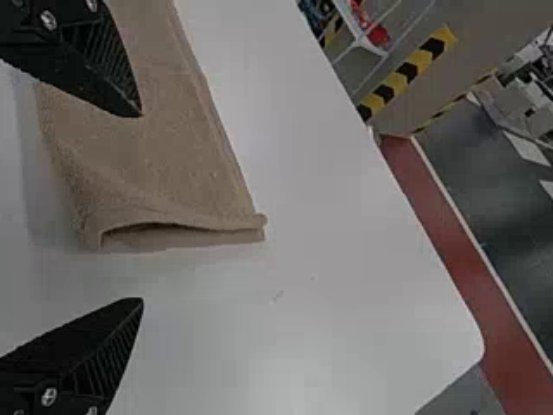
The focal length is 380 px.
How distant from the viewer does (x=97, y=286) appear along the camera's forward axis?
24.7 centimetres

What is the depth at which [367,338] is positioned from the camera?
36.9 cm

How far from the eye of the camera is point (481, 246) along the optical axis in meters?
2.824

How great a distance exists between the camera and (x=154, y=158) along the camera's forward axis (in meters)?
0.320

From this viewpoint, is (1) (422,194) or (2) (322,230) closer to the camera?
(2) (322,230)

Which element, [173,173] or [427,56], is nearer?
[173,173]

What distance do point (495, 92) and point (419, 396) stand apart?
694.6 centimetres

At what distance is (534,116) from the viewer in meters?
6.676

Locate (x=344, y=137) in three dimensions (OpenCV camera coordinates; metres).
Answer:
(0.104, -0.106, 0.564)

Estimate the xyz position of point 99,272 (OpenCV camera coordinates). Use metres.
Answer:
(-0.117, 0.043, 0.252)

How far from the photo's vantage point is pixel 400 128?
2.854m

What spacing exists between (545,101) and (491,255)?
5.498m

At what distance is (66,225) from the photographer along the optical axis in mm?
256

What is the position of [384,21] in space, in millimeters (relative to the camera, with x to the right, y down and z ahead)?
(673, -1157, 2294)

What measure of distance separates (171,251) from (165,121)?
0.129 meters

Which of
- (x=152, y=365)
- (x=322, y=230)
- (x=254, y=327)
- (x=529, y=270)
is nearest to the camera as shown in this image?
(x=152, y=365)

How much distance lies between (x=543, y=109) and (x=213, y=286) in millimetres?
8287

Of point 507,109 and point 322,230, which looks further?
point 507,109

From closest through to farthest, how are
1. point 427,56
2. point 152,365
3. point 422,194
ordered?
point 152,365 → point 427,56 → point 422,194

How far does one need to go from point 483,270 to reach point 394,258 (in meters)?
2.553

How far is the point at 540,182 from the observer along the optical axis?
5421mm

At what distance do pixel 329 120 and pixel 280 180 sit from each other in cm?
19.4

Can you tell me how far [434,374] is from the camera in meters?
0.400
